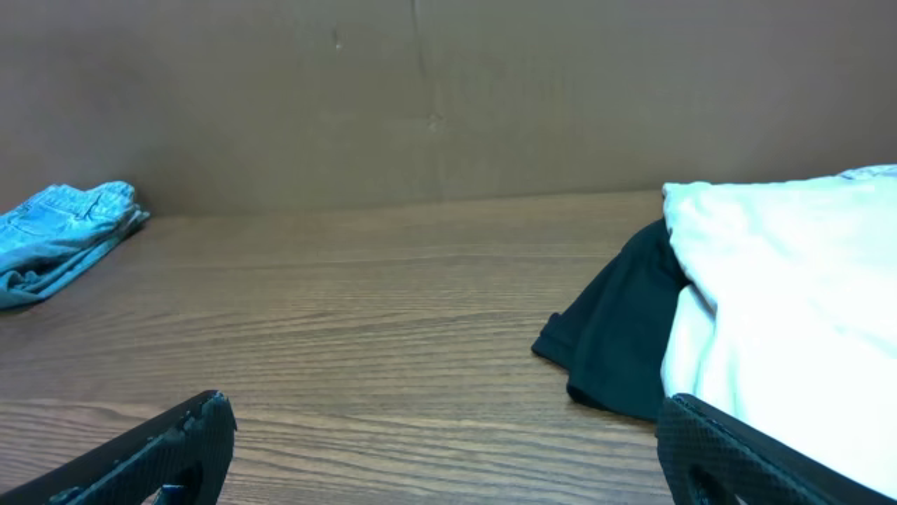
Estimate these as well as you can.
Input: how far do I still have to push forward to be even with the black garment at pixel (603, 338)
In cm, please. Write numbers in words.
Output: twenty-one centimetres
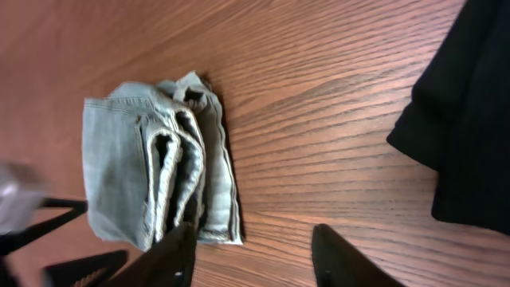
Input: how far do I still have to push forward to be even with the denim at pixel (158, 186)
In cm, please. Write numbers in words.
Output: fifteen centimetres
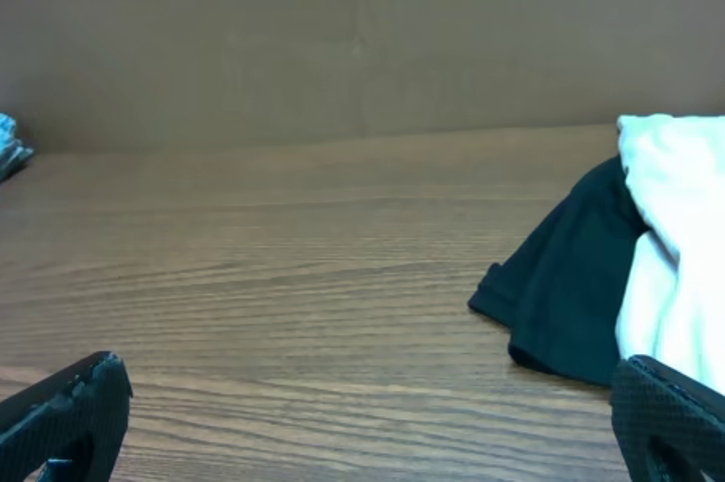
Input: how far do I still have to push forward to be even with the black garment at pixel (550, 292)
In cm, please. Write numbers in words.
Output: twenty-one centimetres
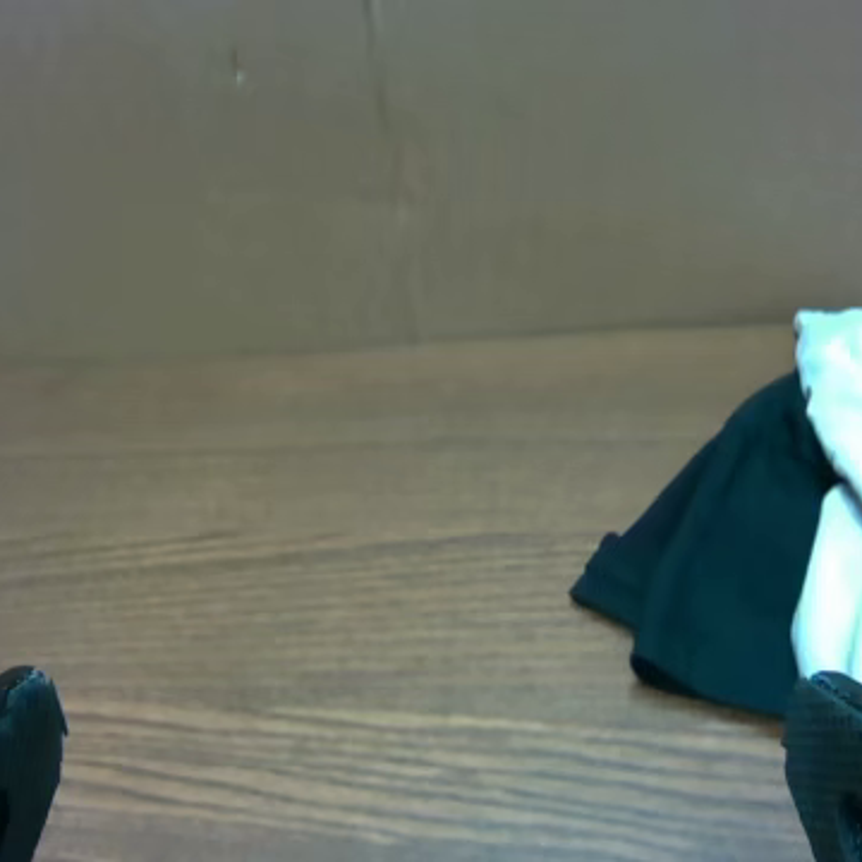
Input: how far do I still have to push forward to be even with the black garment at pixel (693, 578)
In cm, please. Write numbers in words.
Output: twenty-one centimetres
